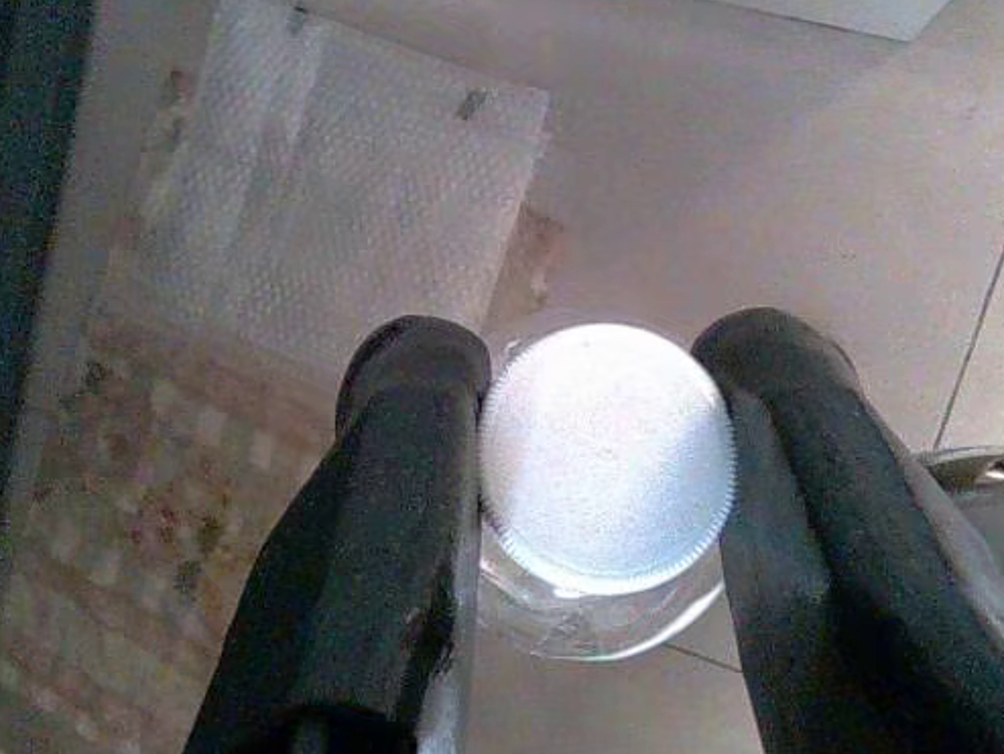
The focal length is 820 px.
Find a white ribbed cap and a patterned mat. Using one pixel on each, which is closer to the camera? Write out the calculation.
White ribbed cap: pixel (606, 450), depth ≈ 8.5 cm
Patterned mat: pixel (124, 539), depth ≈ 78.6 cm
Compare the depths: 8.5 < 78.6
Closer to the camera: white ribbed cap
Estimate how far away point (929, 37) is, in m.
0.60
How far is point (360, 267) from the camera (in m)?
0.71
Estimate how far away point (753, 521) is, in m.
0.08
